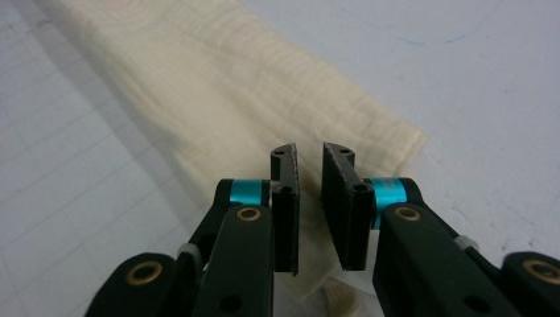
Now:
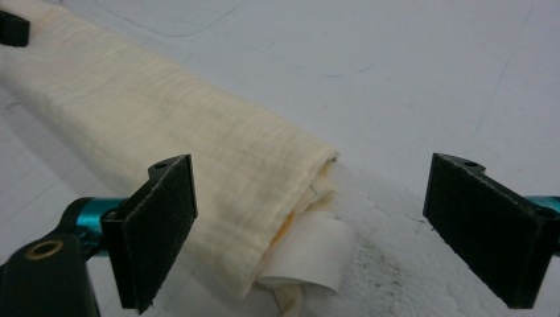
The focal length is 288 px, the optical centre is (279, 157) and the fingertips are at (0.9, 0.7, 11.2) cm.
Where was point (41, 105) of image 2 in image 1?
[82, 29]
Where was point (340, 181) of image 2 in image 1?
[414, 169]
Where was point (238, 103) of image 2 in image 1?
[307, 60]
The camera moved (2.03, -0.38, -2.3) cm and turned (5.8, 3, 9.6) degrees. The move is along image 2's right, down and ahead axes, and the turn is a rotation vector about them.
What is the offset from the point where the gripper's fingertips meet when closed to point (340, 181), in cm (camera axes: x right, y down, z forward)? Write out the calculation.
In image 1: (414, 169)
Lens distortion: small
Corrected for the turn = (414, 169) rotated by (-5.8, -3, -9.6) degrees = (399, 177)
Shift in x = 399 - 340 = 59 px
Pixels from centre = 399 - 279 = 120 px
Depth = (focal length * move right - pixels from centre * move ahead) / shift = (288 * 2.03 - 120 * (-2.3)) / 59 = (584.64 - (-276)) / 59 = 860.64 / 59 = 14.6 cm
Right of the camera = (x - centre x) * depth / focal length = (340 - 279) * 14.6 / 288 = 3.1 cm
Down from the camera = (y - centre y) * depth / focal length = (181 - 157) * 14.6 / 288 = 1.2 cm
Offset = (right, down, depth) - fingertips = (3.1, 1.2, 14.6) - (0.9, 0.7, 11.2) = (2.2, 0.5, 3.4) cm
Between the fingers? no
